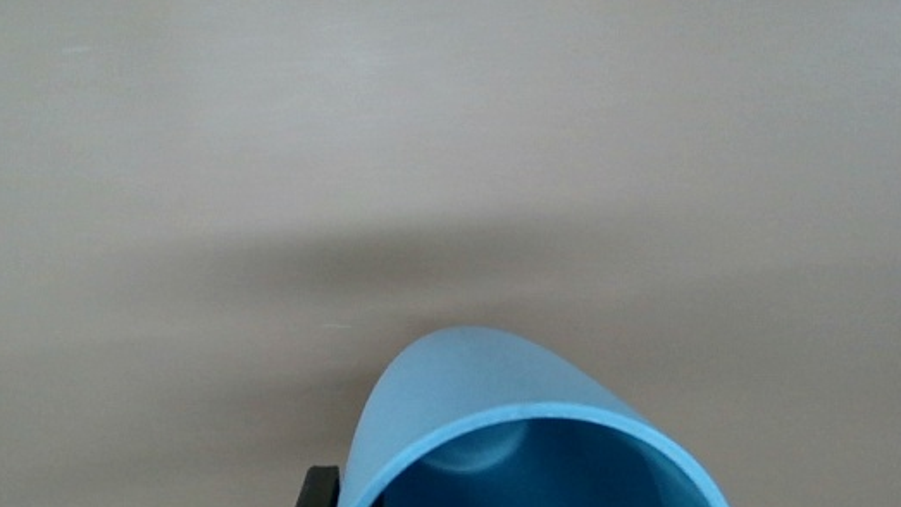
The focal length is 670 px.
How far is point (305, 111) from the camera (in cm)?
30.8
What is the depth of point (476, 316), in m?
0.327
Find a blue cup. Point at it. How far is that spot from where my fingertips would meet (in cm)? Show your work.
Where the fingertips would meet: at (342, 506), depth: about 16.4 cm
Blue cup: at (495, 452), depth: about 23.6 cm
Ahead = object depth - fingertip depth = 23.6 - 16.4 = 7.2 cm
Right of the fingertips: about 5.0 cm
Down from the fingertips: about 0.8 cm
Total distance = sqrt(ahead^2 + right^2 + down^2) = sqrt(7.2^2 + 5.0^2 + 0.8^2) = 8.8 cm
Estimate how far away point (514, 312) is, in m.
0.327
